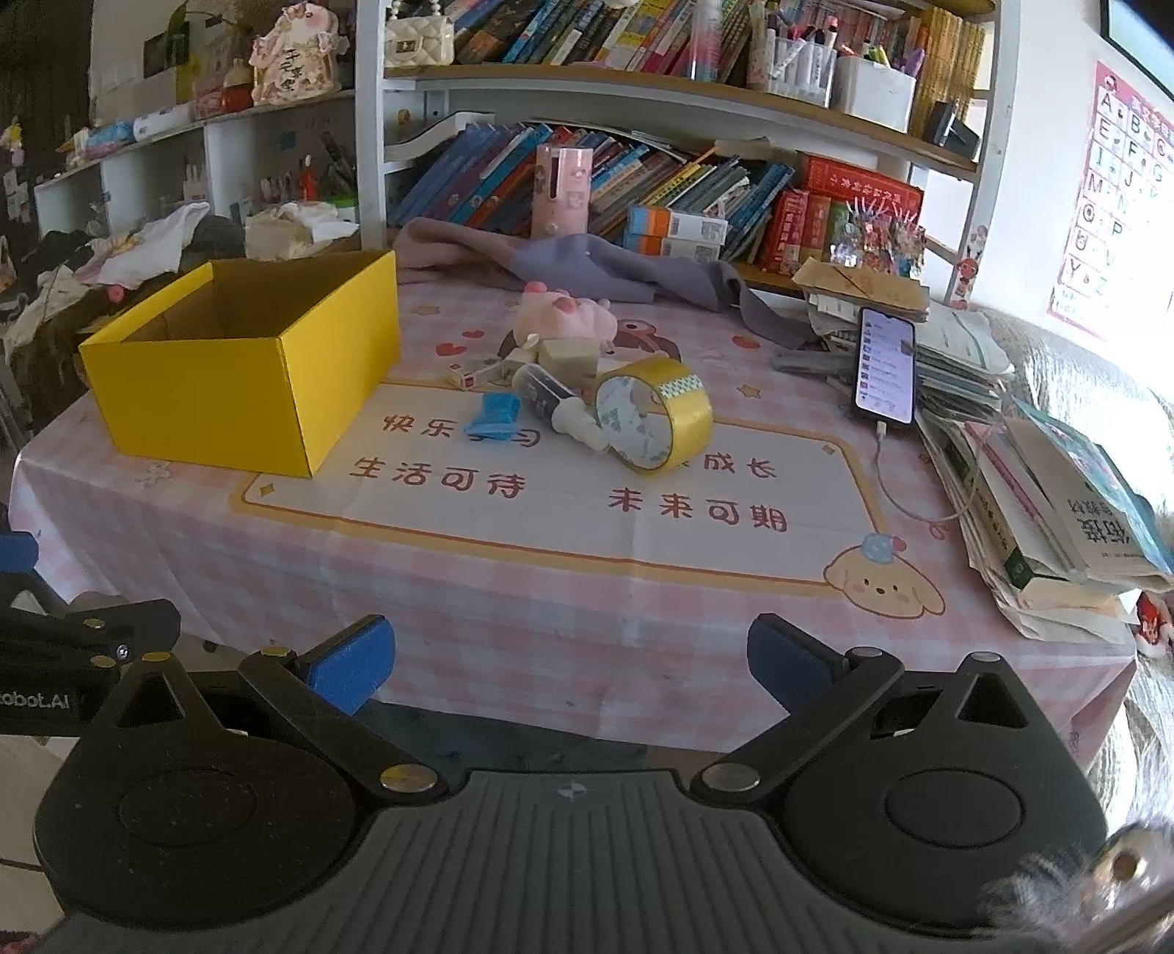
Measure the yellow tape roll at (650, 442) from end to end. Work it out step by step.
Actual span: about 8.0 cm
Endpoints: (635, 362), (675, 465)
Span in the image = sqrt((675 - 635)^2 + (465 - 362)^2) = 110 px
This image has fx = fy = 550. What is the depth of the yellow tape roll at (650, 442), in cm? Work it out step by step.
Distance from the camera = focal length * actual span / span in the image = 550 * 8.0 / 110 = 40.0 cm
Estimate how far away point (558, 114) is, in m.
0.829
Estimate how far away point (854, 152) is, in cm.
77.7
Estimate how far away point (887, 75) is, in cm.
49.2
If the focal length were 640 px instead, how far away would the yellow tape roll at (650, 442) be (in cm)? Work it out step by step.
Distance from the camera = focal length * actual span / span in the image = 640 * 8.0 / 110 = 46.5 cm
